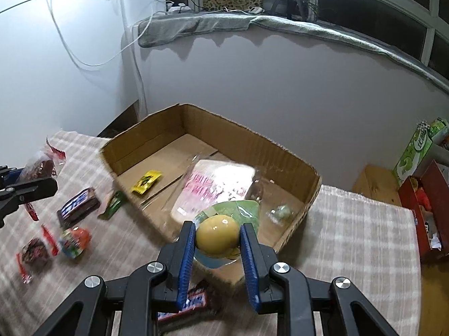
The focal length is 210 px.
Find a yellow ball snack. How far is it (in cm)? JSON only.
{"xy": [218, 234], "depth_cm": 10.9}
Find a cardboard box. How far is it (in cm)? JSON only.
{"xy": [164, 142], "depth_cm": 34.9}
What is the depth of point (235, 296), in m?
0.189
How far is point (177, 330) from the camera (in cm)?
16.3
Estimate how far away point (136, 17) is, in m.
0.579
